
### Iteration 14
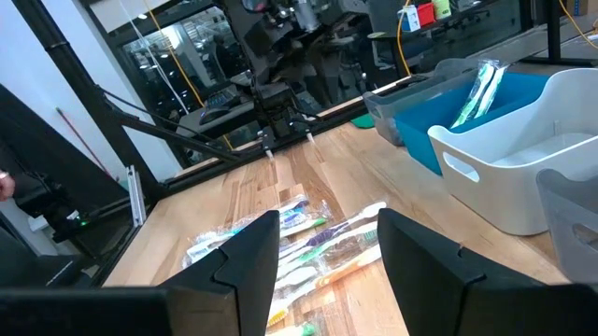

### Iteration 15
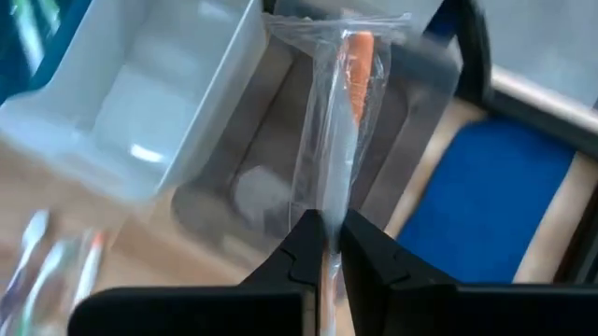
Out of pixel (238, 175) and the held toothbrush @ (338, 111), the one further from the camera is pixel (238, 175).
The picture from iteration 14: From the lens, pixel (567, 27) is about 3.28 m away.
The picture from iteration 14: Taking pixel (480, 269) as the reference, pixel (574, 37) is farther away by 3.23 m.
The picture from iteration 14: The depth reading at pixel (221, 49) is 3.51 m.
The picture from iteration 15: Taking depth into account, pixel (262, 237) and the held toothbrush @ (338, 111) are 0.22 m apart.
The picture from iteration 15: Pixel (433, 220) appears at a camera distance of 0.27 m.
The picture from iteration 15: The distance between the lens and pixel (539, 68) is 0.27 m.
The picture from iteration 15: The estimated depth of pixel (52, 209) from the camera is 0.30 m.
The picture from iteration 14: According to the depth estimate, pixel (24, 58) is 3.17 m from the camera.
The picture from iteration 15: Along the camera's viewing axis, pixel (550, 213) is 0.26 m out.
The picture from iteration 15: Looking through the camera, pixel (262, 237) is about 0.28 m away.
